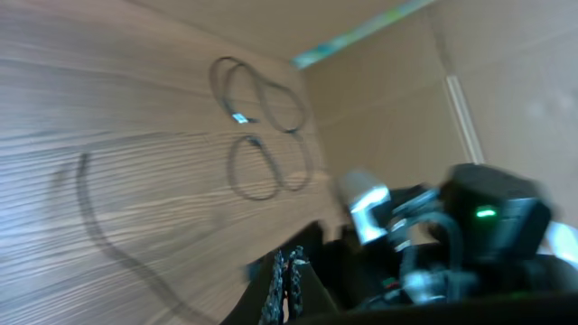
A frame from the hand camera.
- Under 100 centimeters from the camera, the point at [229, 171]? Return a boolean.
- true
- Measure how far the point at [405, 33] and the point at [557, 97] are from each other. Give it in cm. No need to be exact.
- About 41 centimeters, straight-line.
- Which would the camera see as farther away: the point at [405, 33] or the point at [557, 97]?
- The point at [405, 33] is more distant.
- distance camera the point at [536, 189]
Give it in cm. No need to be exact.
- Approximately 22 centimeters.
- Is the point at [390, 68] out past 200 centimeters from the camera? Return a boolean.
- false
- Is the distance from the camera to the point at [133, 55] smaller than the distance from the camera to the point at [510, 191]? Return a boolean.
- false
